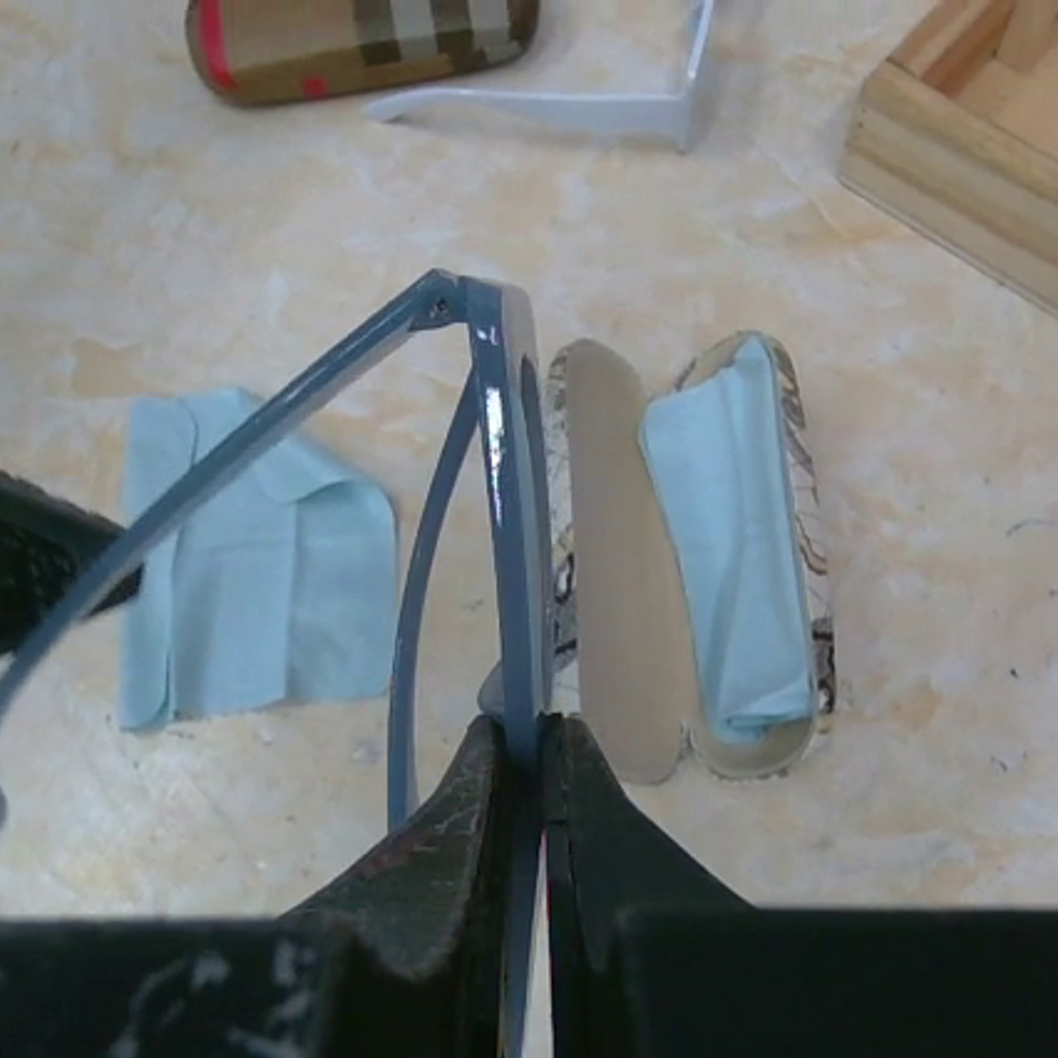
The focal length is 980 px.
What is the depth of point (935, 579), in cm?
35.9
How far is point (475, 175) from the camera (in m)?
0.428
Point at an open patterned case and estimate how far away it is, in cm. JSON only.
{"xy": [691, 572], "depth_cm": 35.5}
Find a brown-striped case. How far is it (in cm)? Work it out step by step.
Pixel: (356, 45)
Edges: (192, 54), (522, 54)
Apparent size = 522 - 192 = 330 px
Physical size ≈ 14.5 cm
Depth = focal length × physical size / apparent size = 980 × 14.5 / 330 = 43.1 cm
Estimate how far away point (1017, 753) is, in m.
0.338
